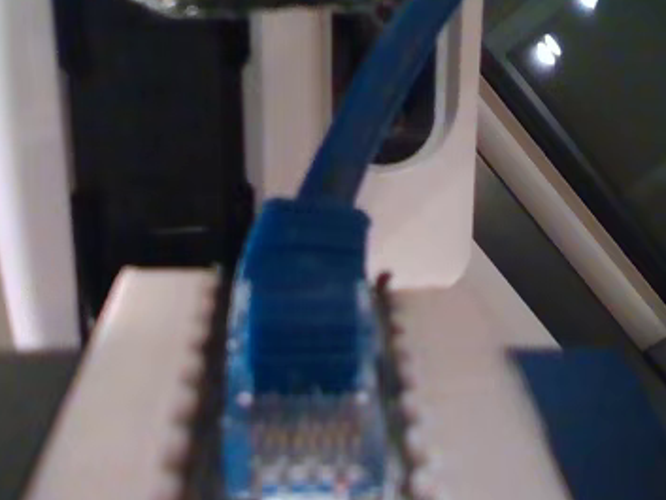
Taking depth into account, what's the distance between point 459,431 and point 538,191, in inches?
93.2 in
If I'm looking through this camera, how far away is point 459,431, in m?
0.086 m
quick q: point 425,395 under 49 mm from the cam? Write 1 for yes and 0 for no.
0
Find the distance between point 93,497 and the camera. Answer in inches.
3.0 in
